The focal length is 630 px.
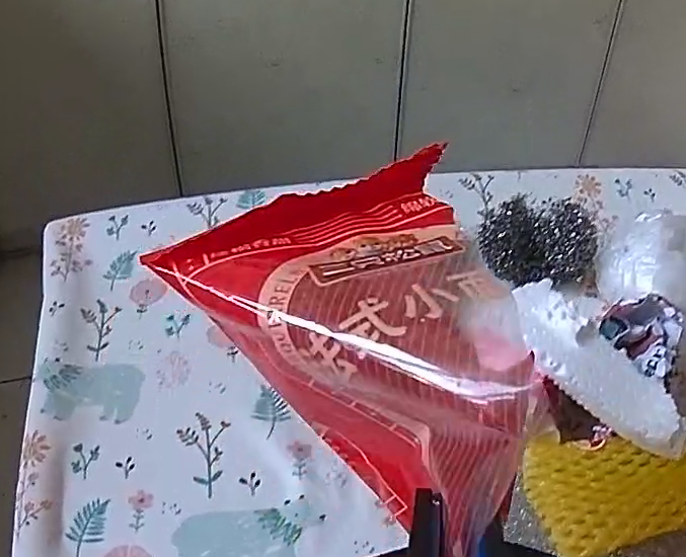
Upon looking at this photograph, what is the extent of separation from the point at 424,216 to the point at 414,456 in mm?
58

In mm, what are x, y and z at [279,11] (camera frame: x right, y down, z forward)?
(-115, -426, 934)

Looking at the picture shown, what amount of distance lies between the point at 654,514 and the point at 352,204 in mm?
165

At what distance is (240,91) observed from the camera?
101.4cm

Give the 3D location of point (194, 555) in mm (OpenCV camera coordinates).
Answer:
(-66, 113, 239)

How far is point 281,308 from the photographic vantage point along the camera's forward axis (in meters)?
0.14

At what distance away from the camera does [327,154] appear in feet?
3.72

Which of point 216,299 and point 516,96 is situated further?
point 516,96

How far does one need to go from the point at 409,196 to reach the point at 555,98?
110.1 cm

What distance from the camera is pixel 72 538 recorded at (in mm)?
242

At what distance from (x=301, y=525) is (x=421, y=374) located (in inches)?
5.82

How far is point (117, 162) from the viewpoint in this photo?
1051 mm

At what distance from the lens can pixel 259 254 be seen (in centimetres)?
15.6

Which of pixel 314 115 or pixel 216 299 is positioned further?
pixel 314 115

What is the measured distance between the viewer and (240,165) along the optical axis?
1.11 metres

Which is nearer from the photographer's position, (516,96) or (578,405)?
(578,405)

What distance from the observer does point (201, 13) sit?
2.982 feet

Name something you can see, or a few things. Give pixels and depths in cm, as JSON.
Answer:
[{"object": "red snack bag", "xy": [359, 351], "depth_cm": 13.6}]
